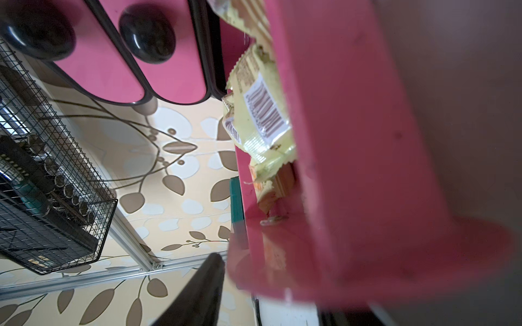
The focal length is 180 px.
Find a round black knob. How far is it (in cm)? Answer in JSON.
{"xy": [145, 28], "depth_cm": 11.4}
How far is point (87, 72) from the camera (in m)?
0.149
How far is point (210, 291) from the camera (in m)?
0.079
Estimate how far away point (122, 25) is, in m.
0.114
